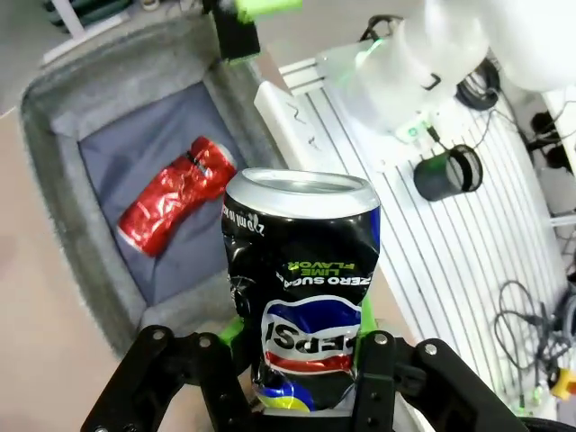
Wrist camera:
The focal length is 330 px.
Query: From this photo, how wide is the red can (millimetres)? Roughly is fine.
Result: About 50mm.
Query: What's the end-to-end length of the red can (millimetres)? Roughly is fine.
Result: About 129mm.
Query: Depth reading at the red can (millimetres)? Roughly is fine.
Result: About 290mm.
